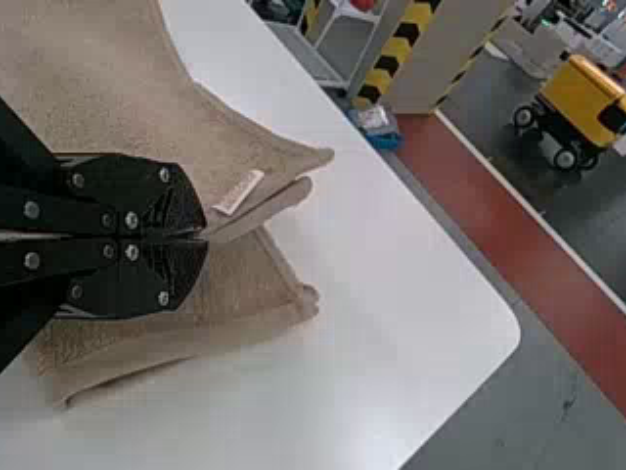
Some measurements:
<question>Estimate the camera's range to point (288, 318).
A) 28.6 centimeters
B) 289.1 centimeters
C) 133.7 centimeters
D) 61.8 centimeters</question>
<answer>A</answer>
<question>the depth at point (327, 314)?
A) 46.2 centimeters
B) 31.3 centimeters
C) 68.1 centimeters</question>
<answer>B</answer>
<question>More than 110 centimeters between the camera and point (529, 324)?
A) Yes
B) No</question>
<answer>A</answer>
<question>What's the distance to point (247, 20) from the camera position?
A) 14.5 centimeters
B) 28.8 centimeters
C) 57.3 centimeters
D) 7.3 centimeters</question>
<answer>C</answer>
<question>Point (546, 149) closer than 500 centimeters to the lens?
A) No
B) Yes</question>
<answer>B</answer>
